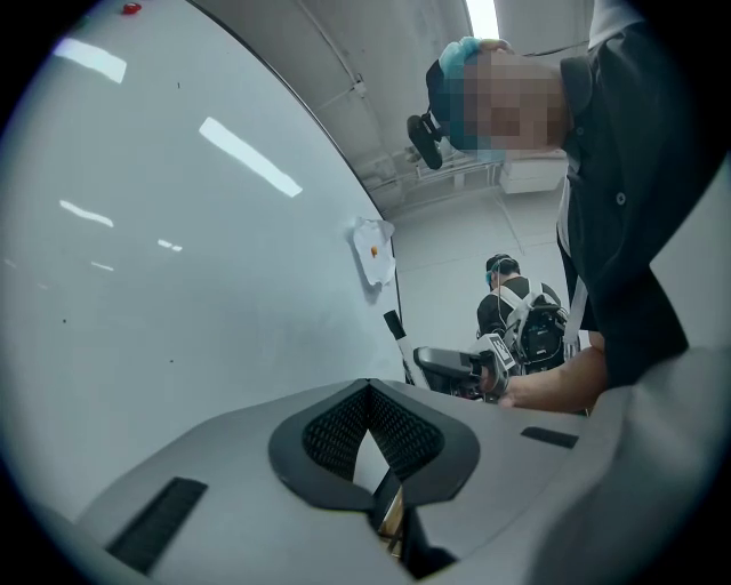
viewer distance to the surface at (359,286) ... 0.371 m
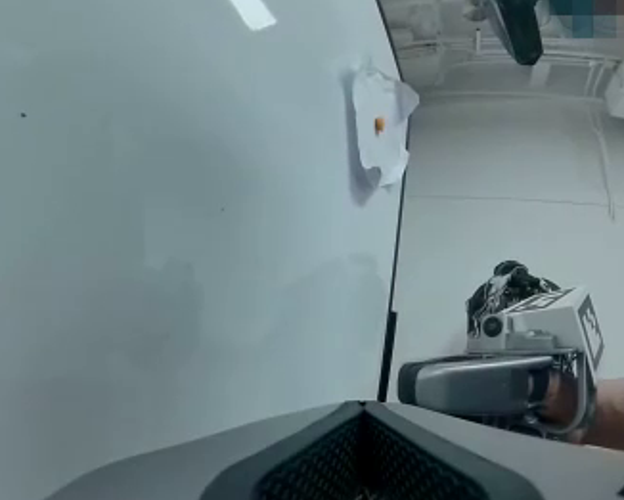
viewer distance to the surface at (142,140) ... 0.156 m
